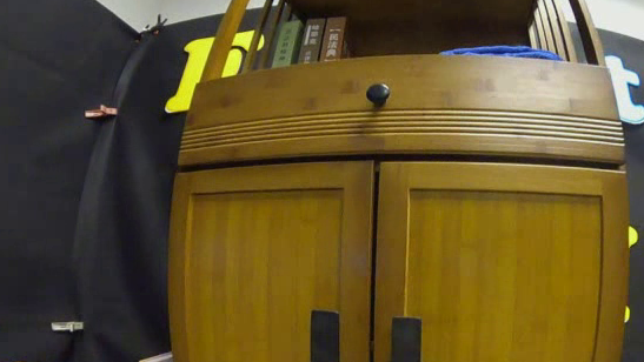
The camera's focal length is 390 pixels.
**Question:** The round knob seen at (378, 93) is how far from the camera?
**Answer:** 42.1 cm

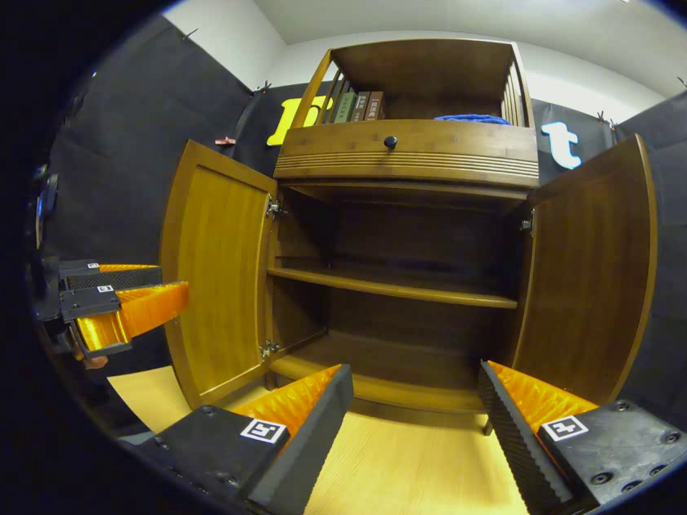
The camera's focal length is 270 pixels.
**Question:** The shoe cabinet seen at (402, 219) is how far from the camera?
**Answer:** 81.2 cm

